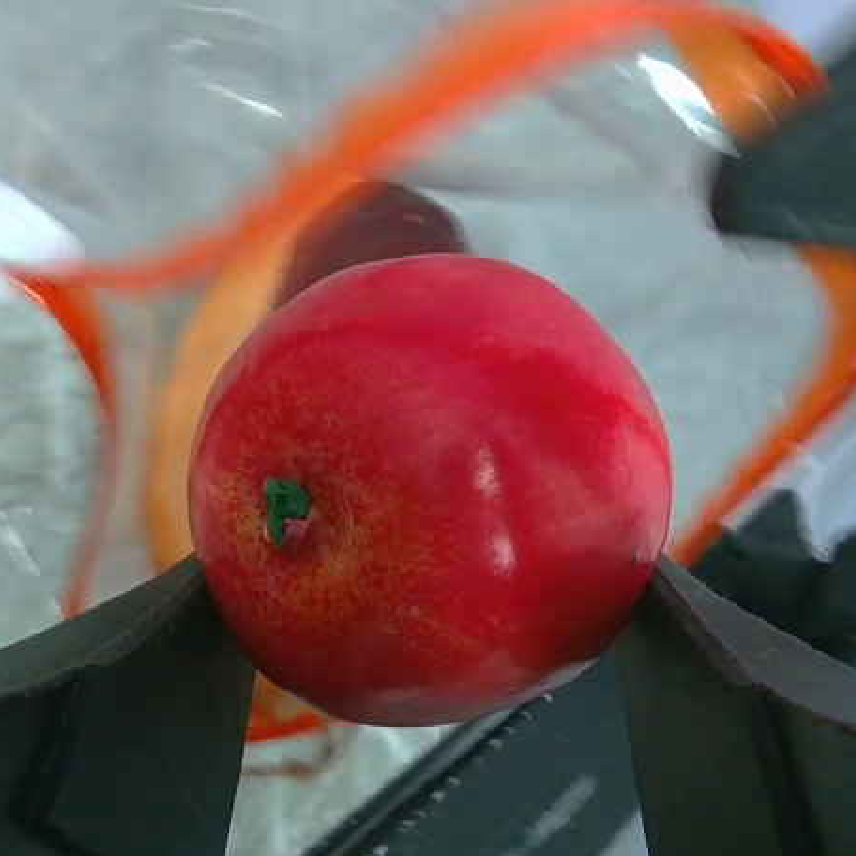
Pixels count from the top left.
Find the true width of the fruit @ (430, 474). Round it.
roughly 7cm

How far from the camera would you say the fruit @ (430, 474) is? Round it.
It's roughly 9cm from the lens.

